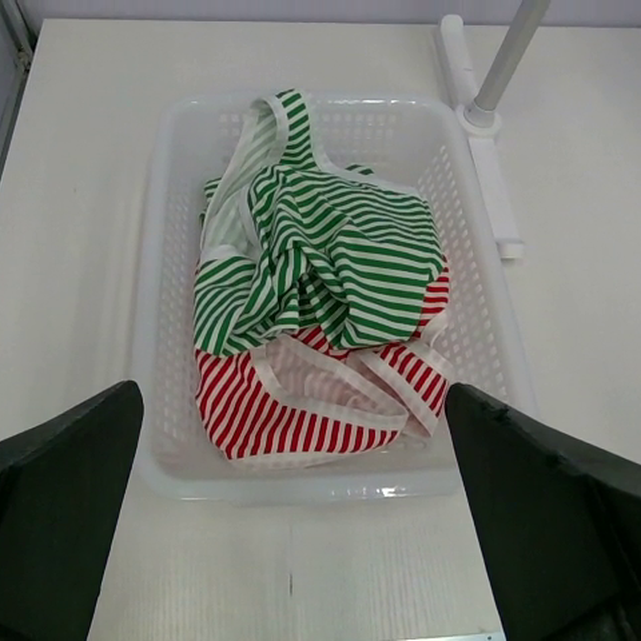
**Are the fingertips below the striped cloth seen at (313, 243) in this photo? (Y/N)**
Y

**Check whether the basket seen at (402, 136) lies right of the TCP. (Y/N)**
Y

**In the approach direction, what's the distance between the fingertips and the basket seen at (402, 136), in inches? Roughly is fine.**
~15 in

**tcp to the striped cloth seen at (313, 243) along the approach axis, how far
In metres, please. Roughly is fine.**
~0.22 m

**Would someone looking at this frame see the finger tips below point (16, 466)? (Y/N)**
N

